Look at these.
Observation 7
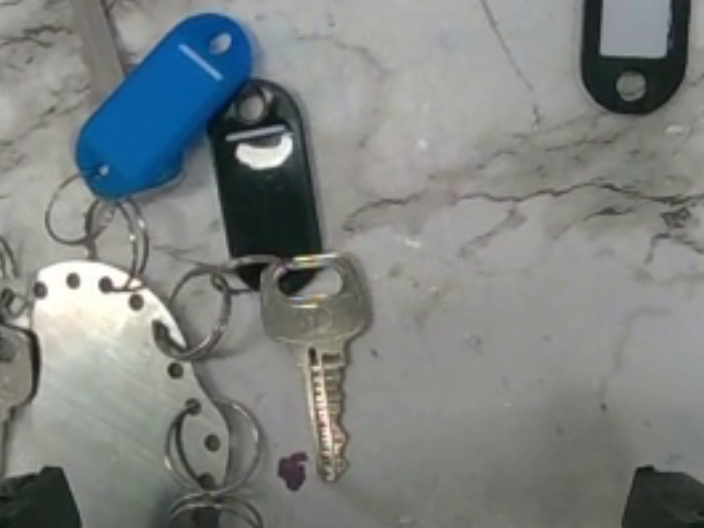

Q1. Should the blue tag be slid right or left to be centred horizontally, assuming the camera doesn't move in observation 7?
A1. right

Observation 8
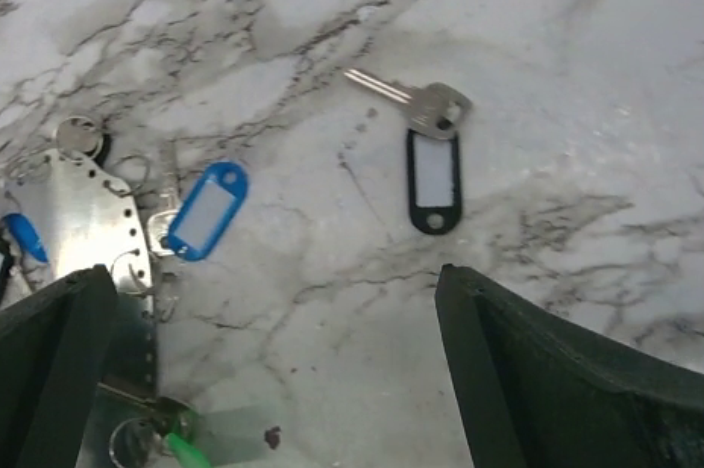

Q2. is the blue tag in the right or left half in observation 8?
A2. left

